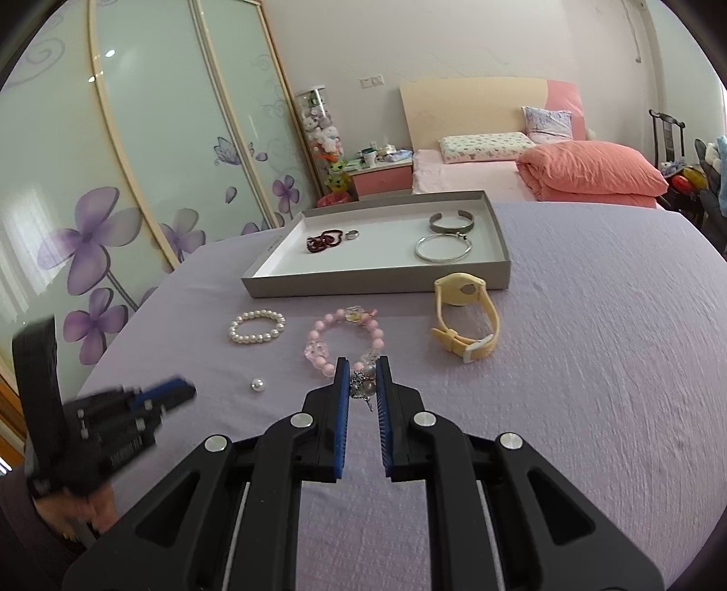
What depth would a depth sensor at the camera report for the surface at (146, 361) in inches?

12.7

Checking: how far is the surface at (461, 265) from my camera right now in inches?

10.1

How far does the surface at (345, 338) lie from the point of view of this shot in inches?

10.6

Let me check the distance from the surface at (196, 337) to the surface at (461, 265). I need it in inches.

13.4

